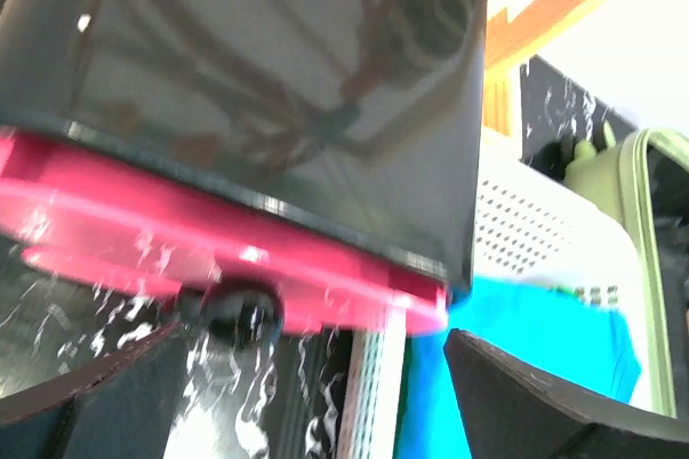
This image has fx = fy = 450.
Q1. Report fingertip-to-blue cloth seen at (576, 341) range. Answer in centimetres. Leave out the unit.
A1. 27.4

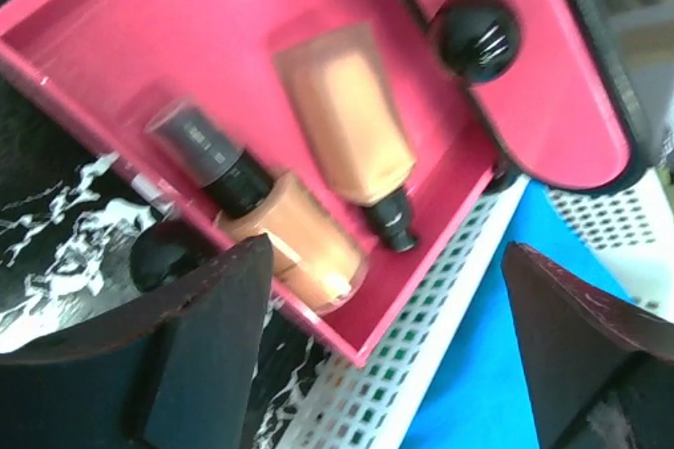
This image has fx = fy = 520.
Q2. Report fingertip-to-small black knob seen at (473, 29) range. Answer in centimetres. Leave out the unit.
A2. 7.2

